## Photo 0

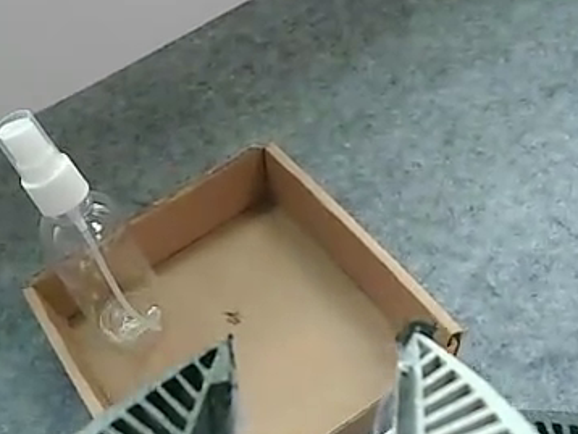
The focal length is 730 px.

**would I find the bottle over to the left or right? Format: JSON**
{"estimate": "left"}

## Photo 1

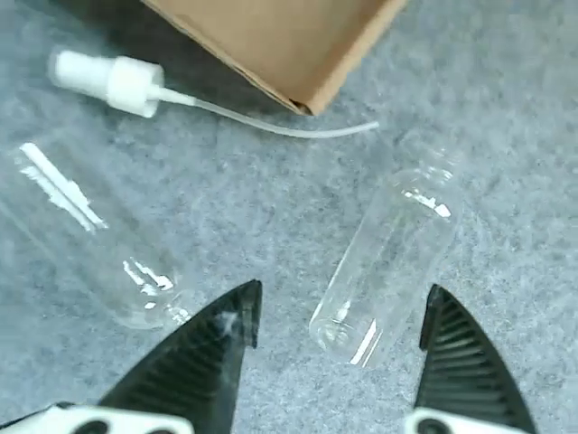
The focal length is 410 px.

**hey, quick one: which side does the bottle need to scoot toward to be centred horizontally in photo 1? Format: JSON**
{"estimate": "left"}

